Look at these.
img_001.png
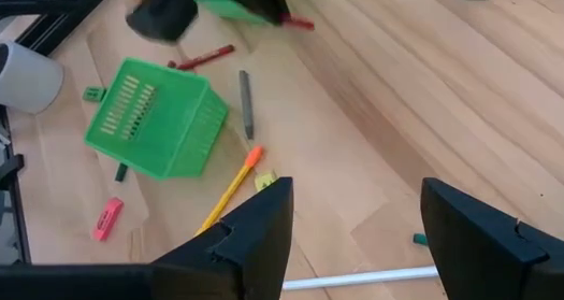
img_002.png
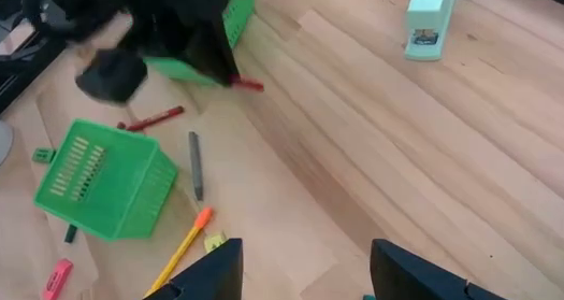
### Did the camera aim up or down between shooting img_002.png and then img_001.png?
down

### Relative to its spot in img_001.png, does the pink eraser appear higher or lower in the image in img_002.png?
lower

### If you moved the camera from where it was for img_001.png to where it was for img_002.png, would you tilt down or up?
up

